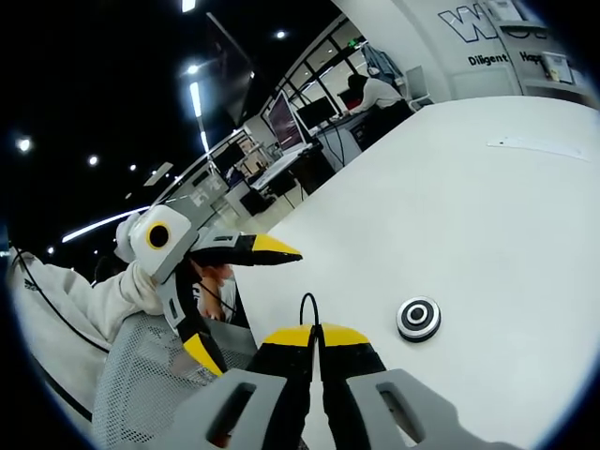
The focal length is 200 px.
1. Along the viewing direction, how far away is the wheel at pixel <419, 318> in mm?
~143 millimeters
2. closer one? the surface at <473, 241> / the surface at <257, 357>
the surface at <257, 357>
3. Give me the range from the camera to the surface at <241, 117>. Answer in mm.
~786 millimeters
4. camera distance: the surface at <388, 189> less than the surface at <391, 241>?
no
